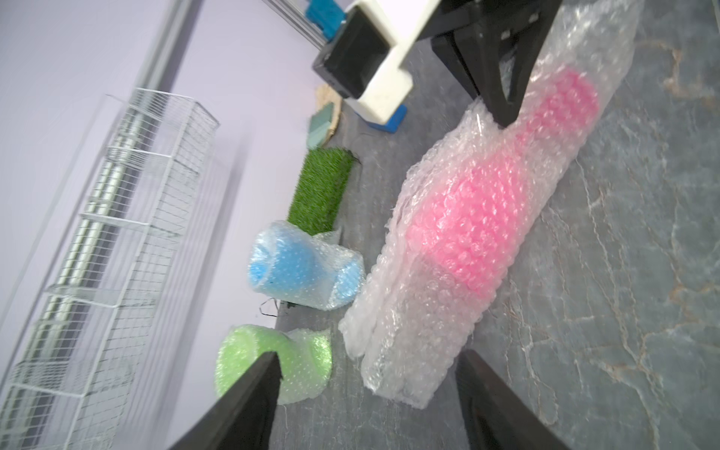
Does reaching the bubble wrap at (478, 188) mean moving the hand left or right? right
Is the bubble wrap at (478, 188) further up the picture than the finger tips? yes
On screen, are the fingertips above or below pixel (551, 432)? above
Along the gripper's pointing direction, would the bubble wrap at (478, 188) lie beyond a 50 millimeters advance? yes
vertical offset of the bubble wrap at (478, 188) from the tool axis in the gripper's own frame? up by 31 millimeters
